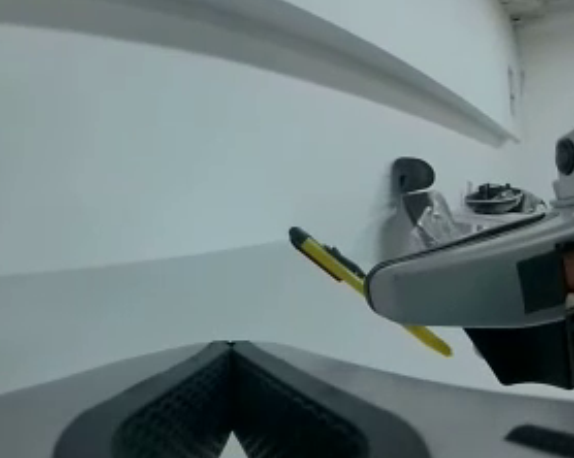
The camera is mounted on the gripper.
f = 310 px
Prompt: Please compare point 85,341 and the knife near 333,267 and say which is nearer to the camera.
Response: The knife near 333,267.

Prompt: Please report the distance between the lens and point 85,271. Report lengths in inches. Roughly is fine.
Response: 25 inches.

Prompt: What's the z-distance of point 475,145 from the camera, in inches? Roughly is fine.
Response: 98 inches.

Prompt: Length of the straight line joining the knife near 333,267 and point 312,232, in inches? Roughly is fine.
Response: 40 inches.

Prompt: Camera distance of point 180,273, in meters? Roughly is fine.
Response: 0.70 meters.

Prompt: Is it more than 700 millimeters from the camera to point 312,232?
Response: Yes.

